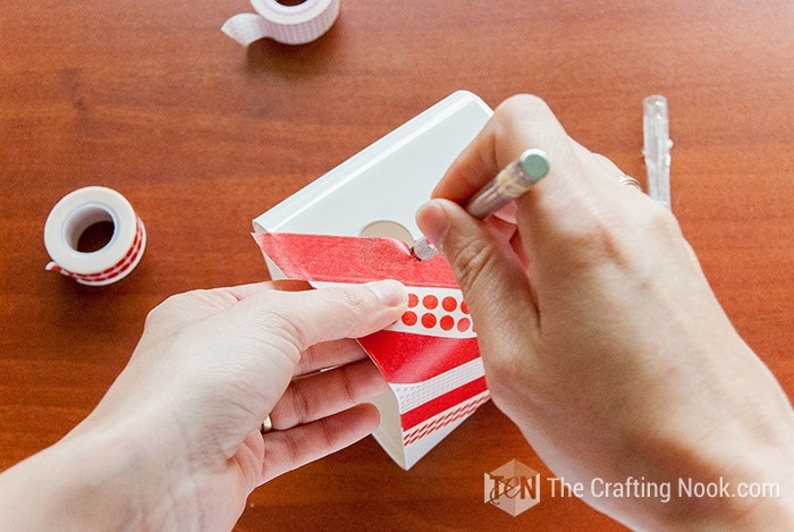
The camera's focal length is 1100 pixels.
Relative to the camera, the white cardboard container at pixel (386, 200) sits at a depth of 46.5 centimeters.
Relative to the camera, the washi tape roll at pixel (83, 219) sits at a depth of 48.9 centimeters.
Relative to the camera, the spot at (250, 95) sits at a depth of 51.3 centimeters.
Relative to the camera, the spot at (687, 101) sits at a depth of 50.2 centimeters.
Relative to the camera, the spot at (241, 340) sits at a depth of 39.6 centimeters.
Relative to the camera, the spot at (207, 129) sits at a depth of 50.8 centimeters.
